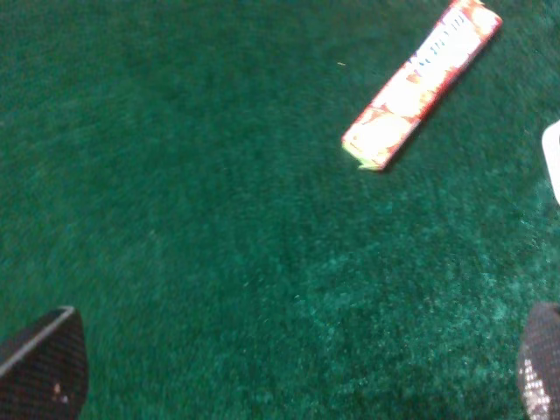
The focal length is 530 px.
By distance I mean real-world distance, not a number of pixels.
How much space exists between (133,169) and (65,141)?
0.051 m

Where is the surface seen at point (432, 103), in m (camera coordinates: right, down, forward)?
(0.101, -0.068, 0.353)

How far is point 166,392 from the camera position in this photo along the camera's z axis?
32.7 cm

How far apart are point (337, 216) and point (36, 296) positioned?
0.651ft

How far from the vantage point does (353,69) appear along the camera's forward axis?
0.362 metres

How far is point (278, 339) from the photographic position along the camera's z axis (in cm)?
33.0

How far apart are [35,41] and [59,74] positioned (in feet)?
0.105

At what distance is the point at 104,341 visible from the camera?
334 millimetres

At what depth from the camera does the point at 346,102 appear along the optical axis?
1.174 ft

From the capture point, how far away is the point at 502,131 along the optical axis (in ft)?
1.145

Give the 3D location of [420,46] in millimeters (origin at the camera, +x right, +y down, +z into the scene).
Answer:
(95, -109, 363)

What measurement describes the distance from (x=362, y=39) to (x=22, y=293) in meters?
0.279

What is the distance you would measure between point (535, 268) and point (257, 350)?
178 mm

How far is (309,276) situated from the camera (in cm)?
33.6

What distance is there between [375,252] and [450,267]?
4.6 centimetres

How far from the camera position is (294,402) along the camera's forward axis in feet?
1.057

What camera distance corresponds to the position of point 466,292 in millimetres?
330

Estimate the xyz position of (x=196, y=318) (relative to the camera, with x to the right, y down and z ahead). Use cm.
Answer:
(-5.2, 6.9, 33.4)
